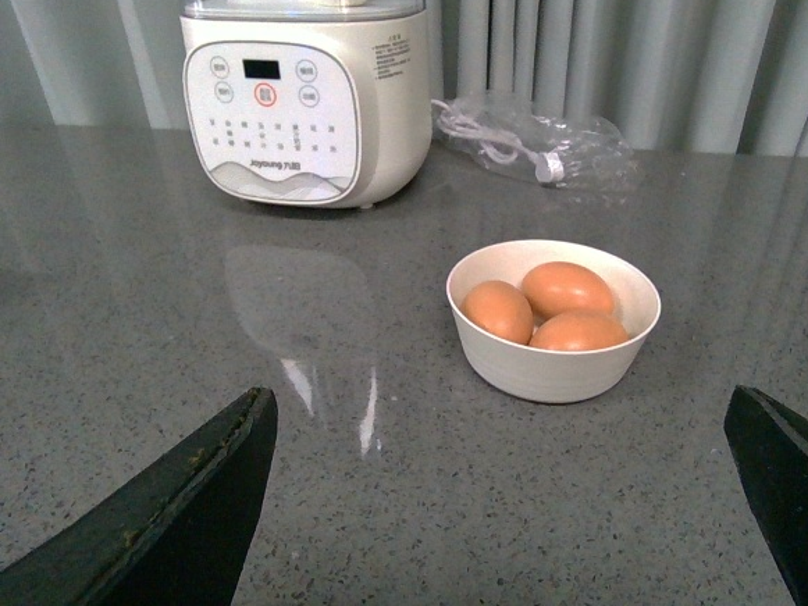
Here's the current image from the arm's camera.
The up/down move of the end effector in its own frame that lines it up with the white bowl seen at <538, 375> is 11 centimetres down.
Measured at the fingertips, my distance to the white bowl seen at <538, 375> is 19 centimetres.
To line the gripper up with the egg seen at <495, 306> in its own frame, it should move 2 centimetres right and 10 centimetres down.
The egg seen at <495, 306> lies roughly 21 centimetres from the fingertips.
